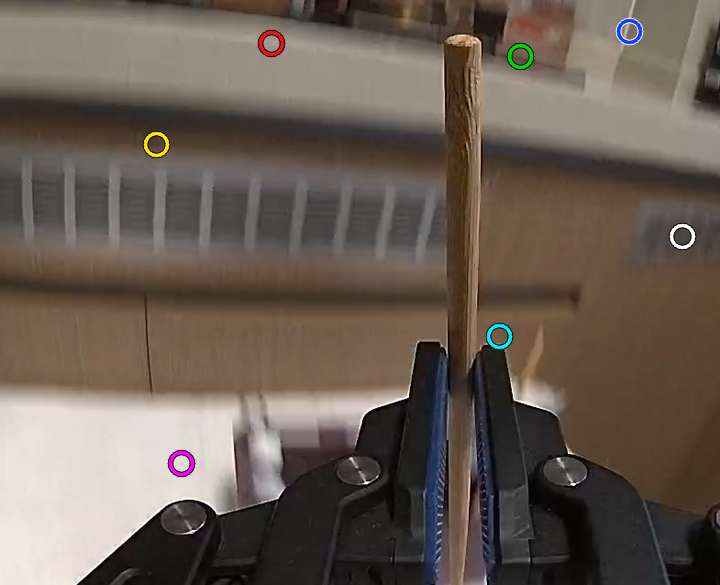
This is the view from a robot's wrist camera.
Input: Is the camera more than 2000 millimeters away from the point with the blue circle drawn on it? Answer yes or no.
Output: No
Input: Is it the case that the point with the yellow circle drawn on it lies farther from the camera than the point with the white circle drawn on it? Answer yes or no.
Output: No
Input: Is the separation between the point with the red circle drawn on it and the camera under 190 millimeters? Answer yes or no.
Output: No
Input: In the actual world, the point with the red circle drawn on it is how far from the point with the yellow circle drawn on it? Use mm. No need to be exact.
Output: Somewhere around 117 millimeters.
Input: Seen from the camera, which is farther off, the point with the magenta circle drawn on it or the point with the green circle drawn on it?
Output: The point with the green circle drawn on it is further away.
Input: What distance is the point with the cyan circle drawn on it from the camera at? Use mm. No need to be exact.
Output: Roughly 586 millimeters from the viewpoint.
